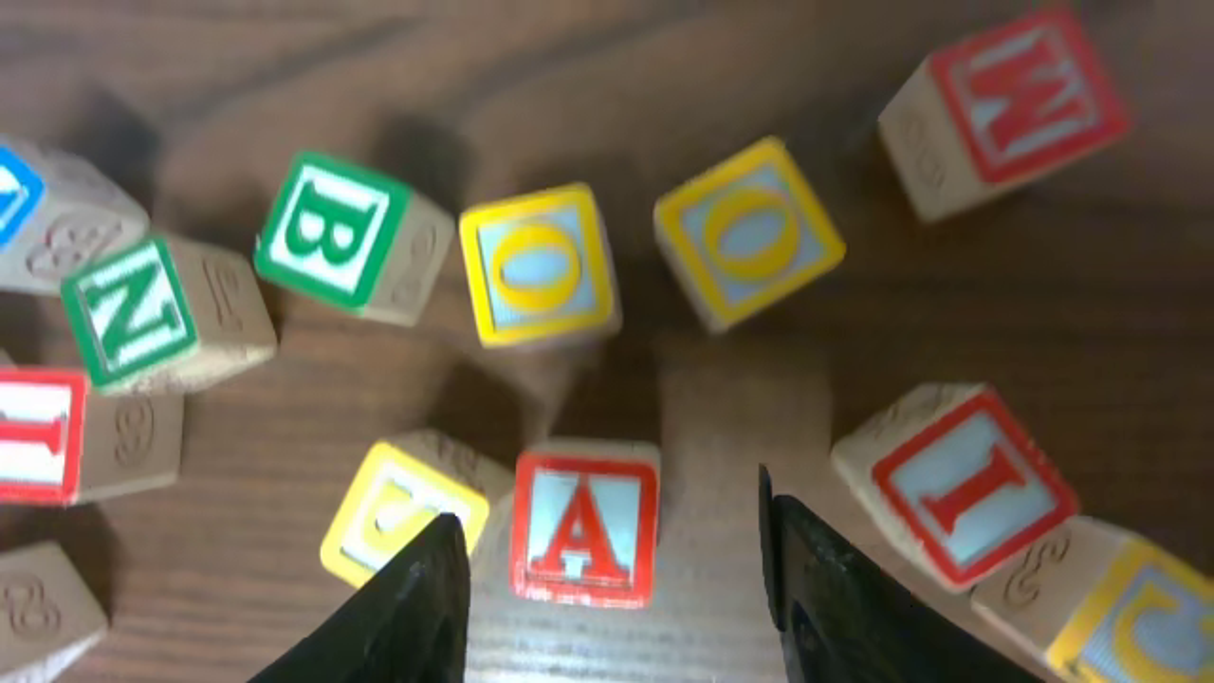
Query: How far off is the green-edged block @ (355, 238) from the yellow-edged block @ (537, 253)? Reply in plain English.
Result: The direct distance between the yellow-edged block @ (537, 253) and the green-edged block @ (355, 238) works out to 1.6 inches.
Query: How far off is the red-edged block @ (583, 543) from the yellow block @ (735, 283)? Reply in plain English.
Result: The direct distance between the yellow block @ (735, 283) and the red-edged block @ (583, 543) works out to 2.4 inches.
Query: What's the actual width across the yellow-edged block @ (537, 253)? Reply in plain English.
Result: Edge to edge, the yellow-edged block @ (537, 253) spans 1.2 inches.
Query: Quick one: depth of the yellow-edged block @ (537, 253)? Reply in plain English.
Result: The camera is separated from the yellow-edged block @ (537, 253) by 5.2 inches.
